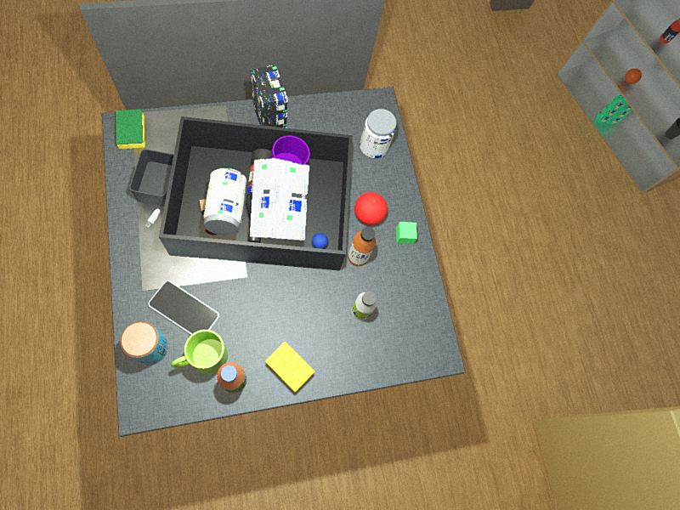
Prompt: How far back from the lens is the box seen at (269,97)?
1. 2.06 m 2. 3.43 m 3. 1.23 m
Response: 3

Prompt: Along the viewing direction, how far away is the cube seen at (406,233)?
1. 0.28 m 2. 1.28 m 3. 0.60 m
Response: 2

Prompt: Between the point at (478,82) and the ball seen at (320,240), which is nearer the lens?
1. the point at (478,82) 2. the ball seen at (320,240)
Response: 2

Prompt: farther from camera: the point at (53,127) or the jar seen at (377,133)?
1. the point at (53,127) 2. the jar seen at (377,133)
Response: 1

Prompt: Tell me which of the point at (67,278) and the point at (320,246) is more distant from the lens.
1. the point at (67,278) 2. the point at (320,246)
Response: 1

